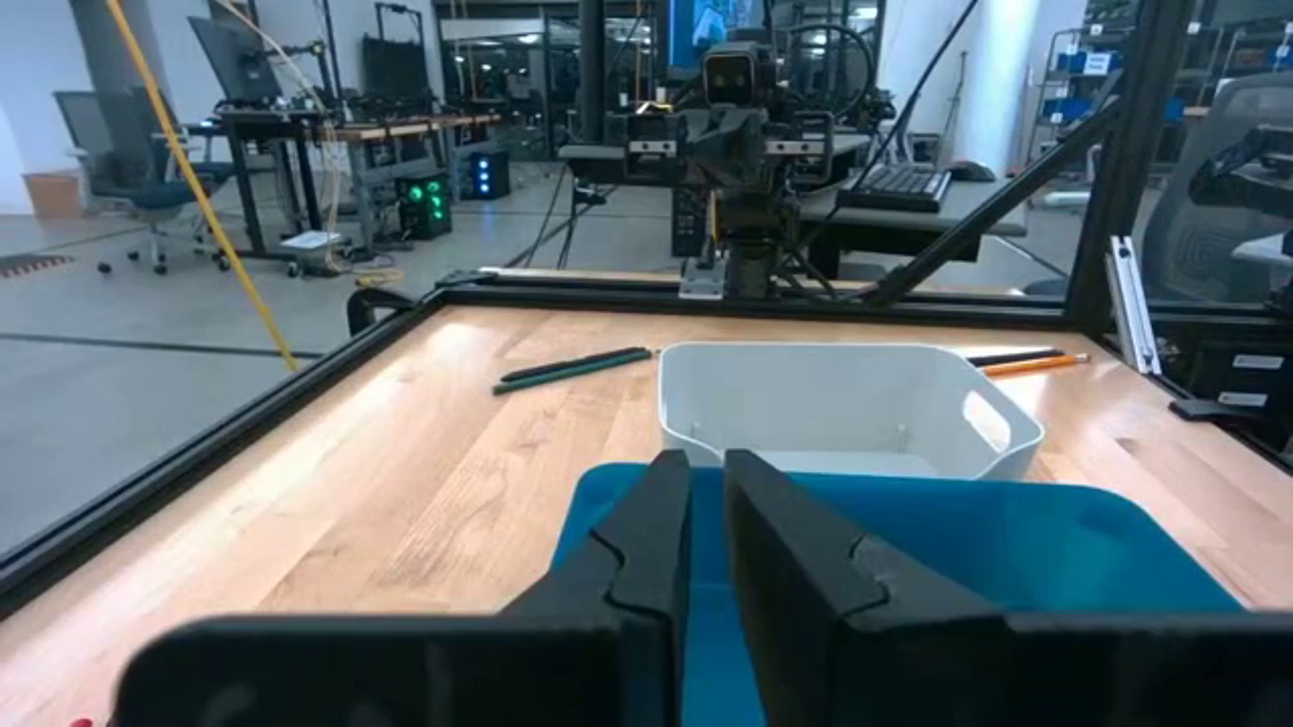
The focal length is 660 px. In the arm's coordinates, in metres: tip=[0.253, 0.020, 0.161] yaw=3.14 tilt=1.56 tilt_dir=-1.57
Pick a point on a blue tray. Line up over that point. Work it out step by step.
Blue tray: at (1053, 546)
Spot straight below the gripper: below the image
Gap right in the image: about 0.186 m
Gap up in the image: about 0.169 m
Image right, in the arm's axes = (cos(yaw), sin(yaw)) = (cos(3.14), sin(3.14)) = (-1.000, 0.002)
Image up, in the arm's axes = (-sin(yaw), cos(yaw)) = (-0.002, -1.000)
Move = gap right * image right + gap up * image up = 0.186 * (-1.000, 0.002) + 0.169 * (-0.002, -1.000) = (-0.186, -0.169) m
New position = tip + move = (0.253, 0.020) + (-0.186, -0.169) = (0.067, -0.149) m
Length of the move = sqrt((-0.186)^2 + (-0.169)^2) = 0.251 m
Lined up to begin with (within 0.02 m)? 0.251 >= 0.02, so no
